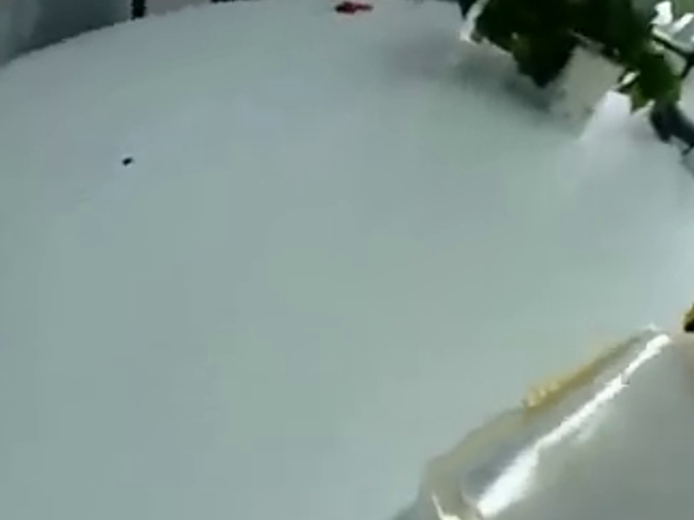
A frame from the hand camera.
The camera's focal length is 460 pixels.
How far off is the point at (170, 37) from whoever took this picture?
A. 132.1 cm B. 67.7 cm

B. 67.7 cm

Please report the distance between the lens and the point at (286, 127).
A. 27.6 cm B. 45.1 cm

B. 45.1 cm

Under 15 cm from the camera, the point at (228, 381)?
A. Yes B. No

B. No

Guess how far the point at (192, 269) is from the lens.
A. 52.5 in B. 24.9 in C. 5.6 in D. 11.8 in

D. 11.8 in

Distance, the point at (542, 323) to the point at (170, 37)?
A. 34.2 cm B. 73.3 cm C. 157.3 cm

B. 73.3 cm

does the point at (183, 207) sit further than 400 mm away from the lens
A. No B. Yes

A. No

